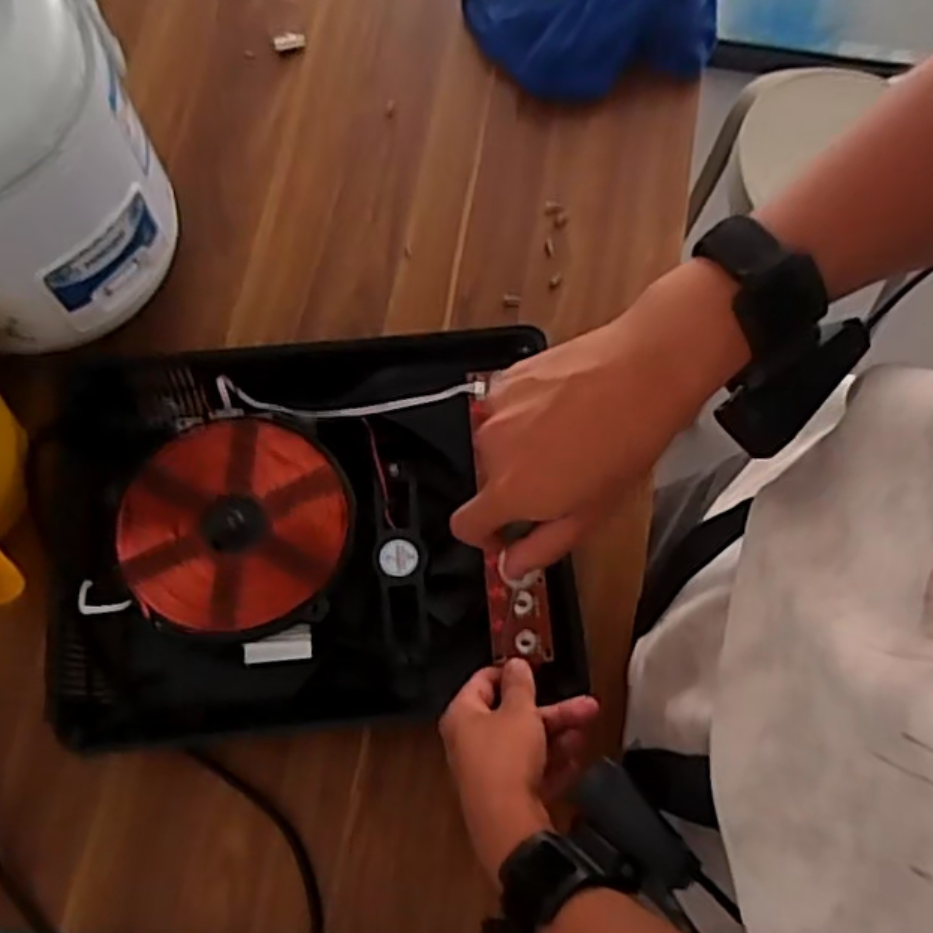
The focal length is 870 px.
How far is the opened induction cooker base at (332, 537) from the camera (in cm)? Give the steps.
Edge pixels: (57, 735), (544, 339)
Physical size ≈ 44.0 cm
Size in pixels = √((544 − 57)² + (735 − 339)²) = 628 px
Depth = focal length × physical size ÷ size in pixels = 870 × 44.0 ÷ 628 = 61.0 cm
